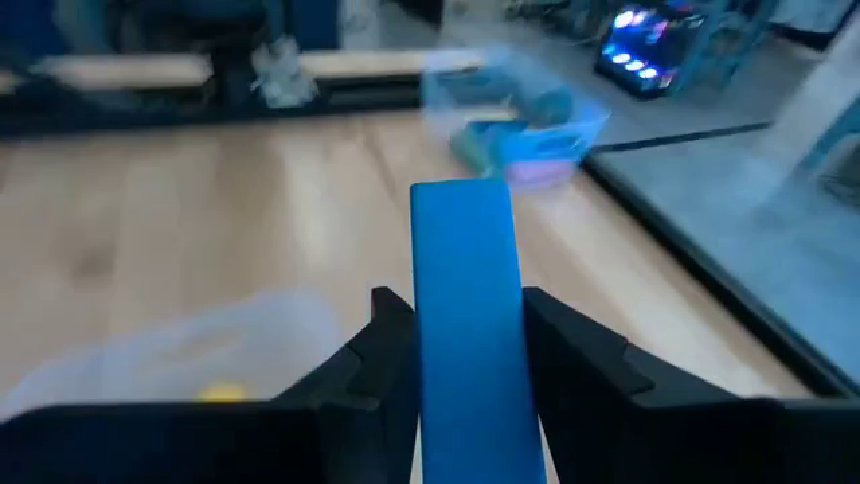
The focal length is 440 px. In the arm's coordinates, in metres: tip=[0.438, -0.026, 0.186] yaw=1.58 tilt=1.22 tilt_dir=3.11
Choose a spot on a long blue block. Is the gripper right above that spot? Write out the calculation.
Long blue block: at (462, 291)
Spot straight below the gripper: (471, 313)
Gap right in the picture: about -0.005 m
Gap up in the picture: about -0.007 m (measured in the arm's xy plane; from this camera angle, the point appears above the landing spot)
Picture right, in the arm's axes = (cos(yaw), sin(yaw)) = (cos(1.58), sin(1.58)) = (-0.009, 1.000)
Picture up, in the arm's axes = (-sin(yaw), cos(yaw)) = (-1.000, -0.009)
Move = gap right * picture right + gap up * picture up = -0.005 * (-0.009, 1.000) + (-0.007) * (-1.000, -0.009) = (0.007, -0.005) m
Target = tip + move = (0.438, -0.026) + (0.007, -0.005) = (0.445, -0.031) m
Distance to move = sqrt(0.007^2 + (-0.005)^2) = 0.009 m
Lined up (within 0.02 m)? 0.009 < 0.02, so yes
